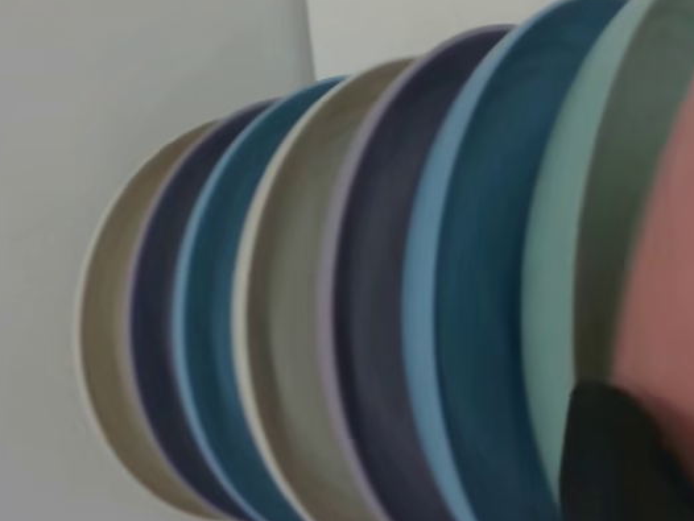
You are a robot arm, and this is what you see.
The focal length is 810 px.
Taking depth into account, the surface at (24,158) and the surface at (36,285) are 2 inches apart.
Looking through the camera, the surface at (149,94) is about 16 inches away.
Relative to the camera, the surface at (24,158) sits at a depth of 14 inches.
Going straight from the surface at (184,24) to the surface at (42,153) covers 4 inches.
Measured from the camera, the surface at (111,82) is 15 inches away.
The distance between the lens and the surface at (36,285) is 14 inches.
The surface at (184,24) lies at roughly 17 inches from the camera.
